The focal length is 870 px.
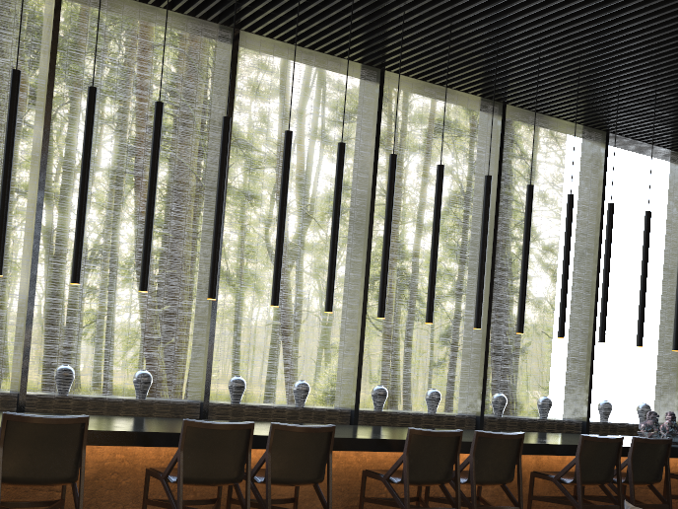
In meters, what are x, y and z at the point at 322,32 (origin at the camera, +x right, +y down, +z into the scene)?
(-0.14, -1.86, 7.53)

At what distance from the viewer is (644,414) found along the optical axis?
10039 mm

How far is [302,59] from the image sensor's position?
8.10 metres

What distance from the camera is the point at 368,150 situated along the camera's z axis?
8260 mm

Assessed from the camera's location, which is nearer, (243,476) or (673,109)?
(243,476)

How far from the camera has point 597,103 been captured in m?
8.86

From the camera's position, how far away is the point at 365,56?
7933mm

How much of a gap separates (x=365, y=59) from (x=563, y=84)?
1884 millimetres

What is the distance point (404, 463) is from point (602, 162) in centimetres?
530

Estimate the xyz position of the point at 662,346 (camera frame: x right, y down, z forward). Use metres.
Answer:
(3.84, 1.11, 10.58)

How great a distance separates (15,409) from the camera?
6332 mm

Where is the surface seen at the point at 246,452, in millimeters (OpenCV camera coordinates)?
(-552, 1186, 5145)

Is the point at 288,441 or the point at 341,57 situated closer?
the point at 288,441

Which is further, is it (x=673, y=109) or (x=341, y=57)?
(x=673, y=109)

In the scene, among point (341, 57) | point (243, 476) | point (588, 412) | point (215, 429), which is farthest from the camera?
point (588, 412)

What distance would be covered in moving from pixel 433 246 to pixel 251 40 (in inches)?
94.2

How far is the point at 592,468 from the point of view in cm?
670

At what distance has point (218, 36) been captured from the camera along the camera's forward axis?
7.66 m

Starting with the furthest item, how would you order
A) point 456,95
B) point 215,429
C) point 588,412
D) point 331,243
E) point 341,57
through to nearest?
point 588,412, point 456,95, point 341,57, point 331,243, point 215,429

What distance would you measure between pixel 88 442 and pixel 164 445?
0.48 m

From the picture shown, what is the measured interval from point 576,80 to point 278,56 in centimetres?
275

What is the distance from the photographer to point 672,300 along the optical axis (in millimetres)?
10577

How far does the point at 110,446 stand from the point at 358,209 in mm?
3526
